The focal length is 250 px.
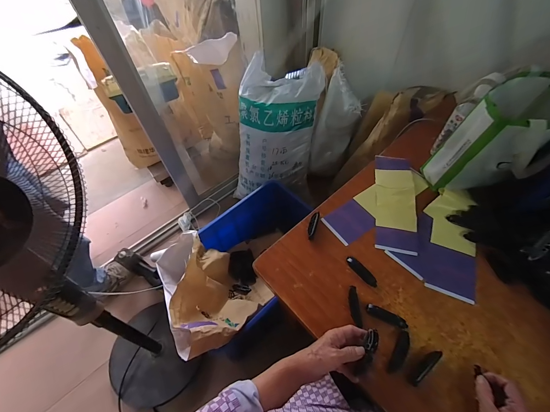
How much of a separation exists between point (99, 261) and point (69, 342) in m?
0.365

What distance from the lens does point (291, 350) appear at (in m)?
0.908

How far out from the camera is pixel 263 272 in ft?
1.855

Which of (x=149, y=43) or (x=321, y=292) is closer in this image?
(x=321, y=292)

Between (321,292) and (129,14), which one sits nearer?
(321,292)

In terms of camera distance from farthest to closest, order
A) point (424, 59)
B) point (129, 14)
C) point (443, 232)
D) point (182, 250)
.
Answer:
point (129, 14) > point (424, 59) > point (182, 250) > point (443, 232)

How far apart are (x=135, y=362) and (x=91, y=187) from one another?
105.4cm

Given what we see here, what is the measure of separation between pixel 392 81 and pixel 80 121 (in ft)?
6.714

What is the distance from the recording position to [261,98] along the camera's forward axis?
3.379ft

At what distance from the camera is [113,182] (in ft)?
4.978

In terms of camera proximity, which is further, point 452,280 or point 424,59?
point 424,59

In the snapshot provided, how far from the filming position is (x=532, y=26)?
2.482 feet

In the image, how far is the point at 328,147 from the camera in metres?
1.260

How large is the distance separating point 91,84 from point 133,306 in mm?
985

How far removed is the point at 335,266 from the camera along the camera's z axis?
571 millimetres

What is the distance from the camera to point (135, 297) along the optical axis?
1142mm

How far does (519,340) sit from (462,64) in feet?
3.066

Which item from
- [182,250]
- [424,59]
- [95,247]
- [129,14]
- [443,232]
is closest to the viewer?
[443,232]

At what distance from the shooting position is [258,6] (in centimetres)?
114.4

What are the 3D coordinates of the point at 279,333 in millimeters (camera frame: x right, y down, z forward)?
(15, 471, 925)

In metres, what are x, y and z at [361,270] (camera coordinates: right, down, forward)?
(0.190, 0.142, 0.551)

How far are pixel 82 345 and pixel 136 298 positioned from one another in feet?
1.138

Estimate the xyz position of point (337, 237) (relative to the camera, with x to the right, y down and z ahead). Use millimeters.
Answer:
(151, 76, 610)
